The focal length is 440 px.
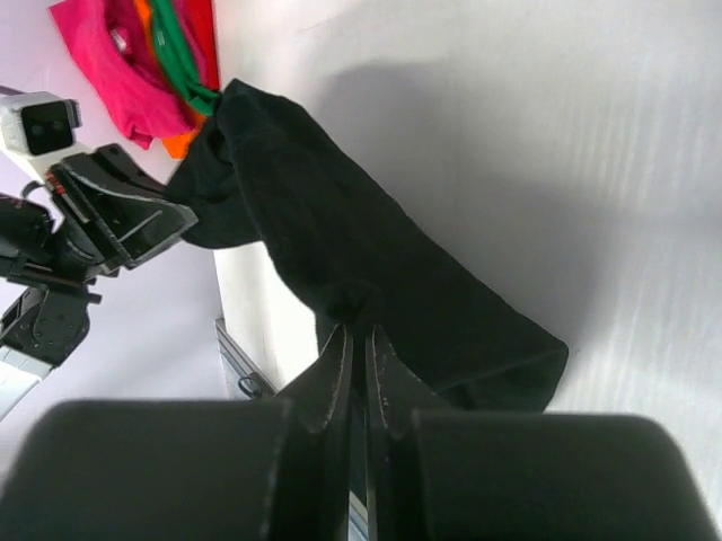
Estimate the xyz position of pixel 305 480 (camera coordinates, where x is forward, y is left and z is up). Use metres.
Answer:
(0.045, 0.006, -0.021)

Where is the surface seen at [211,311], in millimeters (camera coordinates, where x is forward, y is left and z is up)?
(891, 301, -69)

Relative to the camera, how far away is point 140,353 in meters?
0.825

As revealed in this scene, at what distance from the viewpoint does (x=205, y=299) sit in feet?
2.877

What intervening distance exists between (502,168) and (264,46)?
317 mm

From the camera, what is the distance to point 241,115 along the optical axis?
234mm

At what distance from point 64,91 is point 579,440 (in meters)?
0.827

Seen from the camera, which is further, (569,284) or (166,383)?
(166,383)

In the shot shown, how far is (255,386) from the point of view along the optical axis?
2.283 feet

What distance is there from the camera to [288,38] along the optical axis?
0.401m

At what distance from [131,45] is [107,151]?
25.0cm

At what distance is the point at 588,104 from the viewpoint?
20.2 centimetres

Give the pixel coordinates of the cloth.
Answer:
(339, 242)

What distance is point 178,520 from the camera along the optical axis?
0.092 ft

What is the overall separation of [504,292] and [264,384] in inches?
20.15

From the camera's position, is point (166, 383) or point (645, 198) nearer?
point (645, 198)

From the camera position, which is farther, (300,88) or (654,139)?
(300,88)

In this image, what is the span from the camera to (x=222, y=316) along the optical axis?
2.973 feet
